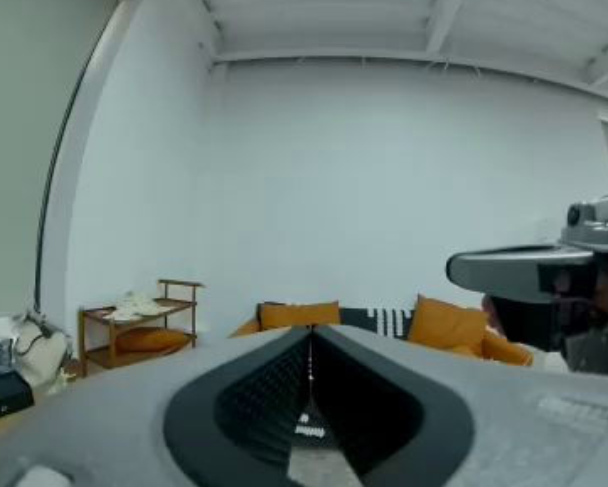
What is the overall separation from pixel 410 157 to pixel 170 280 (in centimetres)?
209.9

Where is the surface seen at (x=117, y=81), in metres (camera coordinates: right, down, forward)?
(-1.085, -0.870, 1.079)

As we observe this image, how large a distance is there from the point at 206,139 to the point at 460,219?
2.324m

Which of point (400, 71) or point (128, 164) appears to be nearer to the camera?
point (128, 164)

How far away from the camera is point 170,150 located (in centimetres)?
170.6

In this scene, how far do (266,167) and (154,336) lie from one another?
1.475 meters

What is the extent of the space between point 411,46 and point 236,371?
8.922 feet

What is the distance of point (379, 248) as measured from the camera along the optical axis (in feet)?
6.389

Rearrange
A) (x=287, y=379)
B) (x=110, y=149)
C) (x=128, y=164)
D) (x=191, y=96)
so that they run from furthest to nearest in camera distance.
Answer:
(x=191, y=96) > (x=128, y=164) > (x=110, y=149) > (x=287, y=379)

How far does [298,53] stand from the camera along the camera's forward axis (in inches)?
75.04

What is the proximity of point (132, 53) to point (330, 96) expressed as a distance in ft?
5.214

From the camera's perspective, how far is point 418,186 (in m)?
1.918

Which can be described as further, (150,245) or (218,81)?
(218,81)

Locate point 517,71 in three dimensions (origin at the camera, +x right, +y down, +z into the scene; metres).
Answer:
(2.169, -1.647, 1.698)

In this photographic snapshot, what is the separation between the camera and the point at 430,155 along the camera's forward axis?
1.907 meters

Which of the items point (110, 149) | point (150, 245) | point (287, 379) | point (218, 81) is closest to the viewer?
point (287, 379)

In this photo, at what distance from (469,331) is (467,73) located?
234.9 cm

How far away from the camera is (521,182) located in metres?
1.814

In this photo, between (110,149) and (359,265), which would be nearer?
(110,149)

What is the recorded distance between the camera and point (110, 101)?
1077 millimetres

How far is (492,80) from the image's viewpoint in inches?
72.25

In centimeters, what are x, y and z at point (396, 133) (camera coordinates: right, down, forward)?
(78.9, -91.5, 193.5)

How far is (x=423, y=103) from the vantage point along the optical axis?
191.1 cm
